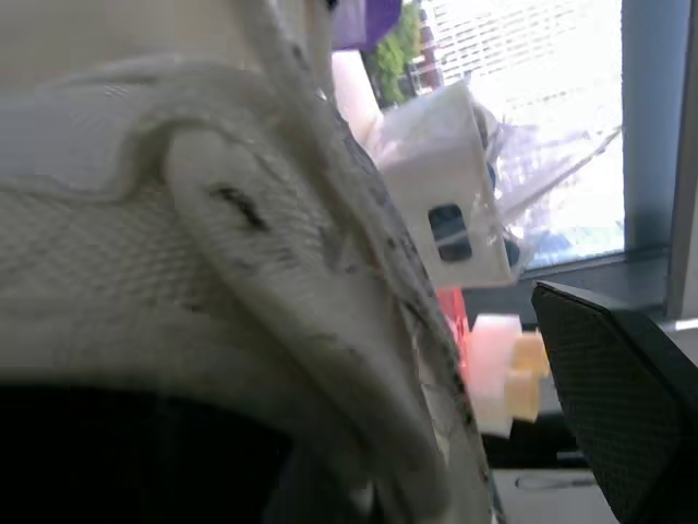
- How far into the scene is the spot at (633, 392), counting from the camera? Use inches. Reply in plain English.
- From the viewpoint of this photo, the spot at (633, 392) is 2.6 in away.
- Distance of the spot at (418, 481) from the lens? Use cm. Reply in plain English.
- The camera is separated from the spot at (418, 481) by 7.0 cm.
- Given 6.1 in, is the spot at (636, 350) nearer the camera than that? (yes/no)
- Yes
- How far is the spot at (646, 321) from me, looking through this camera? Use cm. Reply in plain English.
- Looking through the camera, the spot at (646, 321) is about 7.3 cm away.
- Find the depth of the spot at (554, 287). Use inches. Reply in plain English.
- The range from the camera to the spot at (554, 287) is 3.8 in.
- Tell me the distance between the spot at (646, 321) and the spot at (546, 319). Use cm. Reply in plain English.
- A straight line from the spot at (646, 321) to the spot at (546, 319) would be 2.7 cm long.
